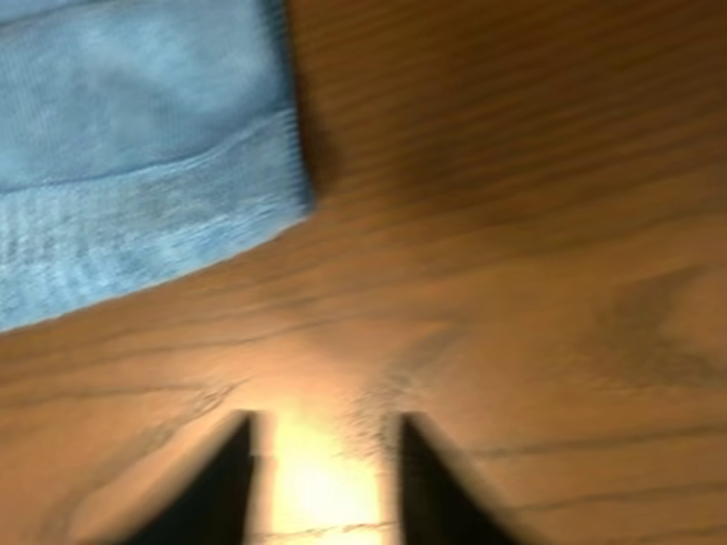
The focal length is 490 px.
State the gripper-frame displacement from the fingertips to the blue cloth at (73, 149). Use a full sentence.
Answer: Getting the fingertips onto the blue cloth requires moving 0.087 m to the left, 0.039 m up and 0.097 m forward.
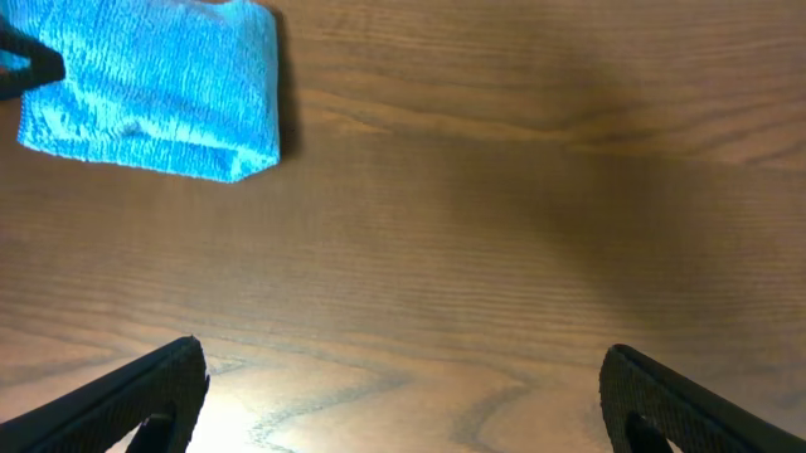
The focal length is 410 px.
State the gripper-frame displacement from the fingertips to the blue cloth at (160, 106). Use a full sentence.
Answer: Getting the fingertips onto the blue cloth requires moving 0.163 m to the left, 0.030 m up and 0.210 m forward.
